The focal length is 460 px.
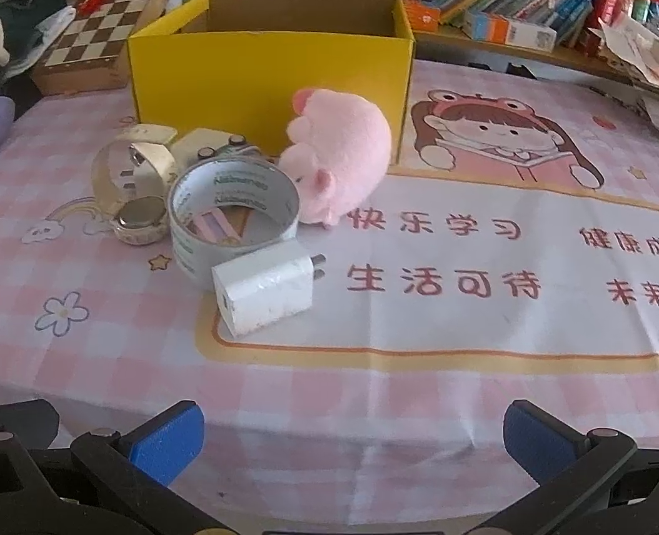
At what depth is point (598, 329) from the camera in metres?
0.28

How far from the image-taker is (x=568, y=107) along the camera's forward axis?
0.56 meters

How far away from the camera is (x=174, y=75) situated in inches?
14.01

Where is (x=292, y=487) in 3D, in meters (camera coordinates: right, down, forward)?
(-0.022, 0.125, 0.245)

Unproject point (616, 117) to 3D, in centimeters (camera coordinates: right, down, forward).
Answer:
(41.5, -22.6, 56.5)

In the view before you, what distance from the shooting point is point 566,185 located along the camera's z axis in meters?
0.41

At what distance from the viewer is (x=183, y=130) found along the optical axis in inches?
15.52

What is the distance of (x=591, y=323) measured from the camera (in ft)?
0.92

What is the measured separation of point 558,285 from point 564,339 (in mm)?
50

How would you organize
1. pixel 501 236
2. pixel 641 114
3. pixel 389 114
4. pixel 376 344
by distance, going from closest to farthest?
1. pixel 376 344
2. pixel 501 236
3. pixel 389 114
4. pixel 641 114

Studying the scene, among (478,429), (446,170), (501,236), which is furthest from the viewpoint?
(446,170)

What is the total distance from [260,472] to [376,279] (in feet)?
0.46

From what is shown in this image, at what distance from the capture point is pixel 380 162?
12.93 inches

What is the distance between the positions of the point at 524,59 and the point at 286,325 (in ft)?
2.05

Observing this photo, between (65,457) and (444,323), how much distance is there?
0.23m

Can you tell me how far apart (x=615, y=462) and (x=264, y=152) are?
38.0 centimetres

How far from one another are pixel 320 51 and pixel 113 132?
0.830 feet

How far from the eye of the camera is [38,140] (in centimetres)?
44.9

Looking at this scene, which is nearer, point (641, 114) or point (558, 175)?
point (558, 175)

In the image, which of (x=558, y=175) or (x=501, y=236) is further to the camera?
(x=558, y=175)

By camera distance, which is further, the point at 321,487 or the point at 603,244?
the point at 603,244

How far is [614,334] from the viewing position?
10.79 inches

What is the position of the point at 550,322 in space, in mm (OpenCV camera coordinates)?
(144, 35, 281)
